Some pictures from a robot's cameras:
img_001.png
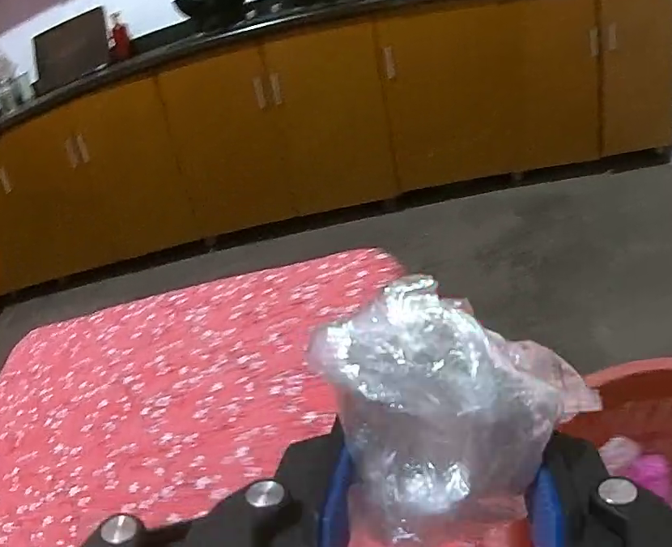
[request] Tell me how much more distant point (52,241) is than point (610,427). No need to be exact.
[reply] about 1.5 meters
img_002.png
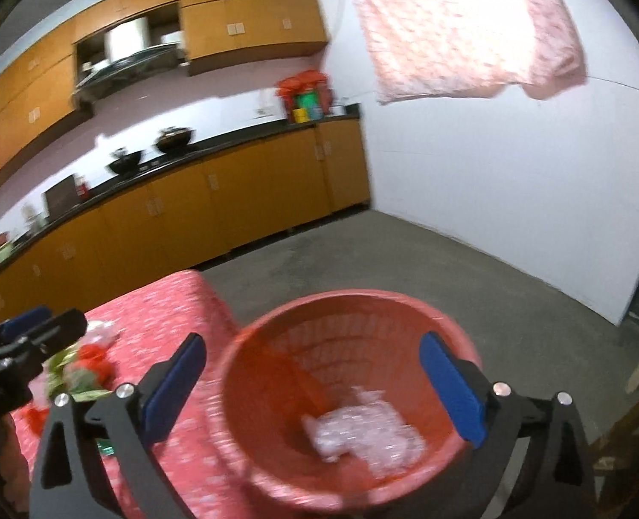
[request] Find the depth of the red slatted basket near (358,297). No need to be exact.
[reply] about 0.3 meters
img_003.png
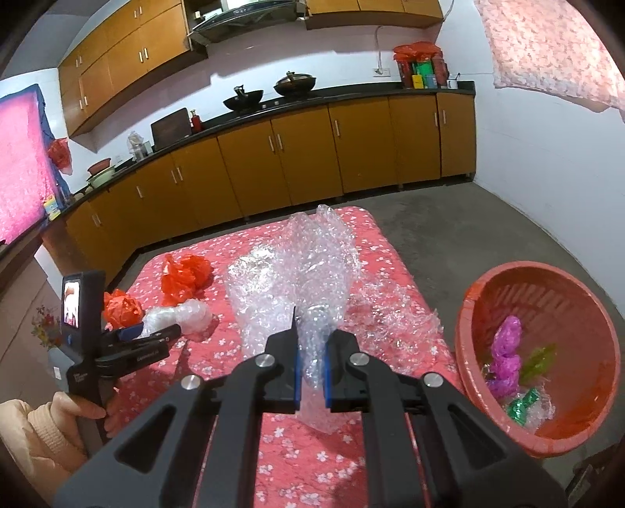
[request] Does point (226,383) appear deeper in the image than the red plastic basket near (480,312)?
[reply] nope
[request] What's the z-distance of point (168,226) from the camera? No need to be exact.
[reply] about 1.7 meters
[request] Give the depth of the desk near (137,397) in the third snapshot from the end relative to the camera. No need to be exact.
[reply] about 0.4 meters
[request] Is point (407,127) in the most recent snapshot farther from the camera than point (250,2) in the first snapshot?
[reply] nope
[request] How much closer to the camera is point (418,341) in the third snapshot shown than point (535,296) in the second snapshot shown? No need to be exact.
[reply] 0.6 meters
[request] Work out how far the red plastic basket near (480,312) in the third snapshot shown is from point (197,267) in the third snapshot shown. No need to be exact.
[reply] about 0.4 meters
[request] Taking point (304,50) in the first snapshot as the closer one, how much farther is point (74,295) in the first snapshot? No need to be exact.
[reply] about 0.4 meters
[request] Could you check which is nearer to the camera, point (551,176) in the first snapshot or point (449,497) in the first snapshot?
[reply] point (449,497) in the first snapshot
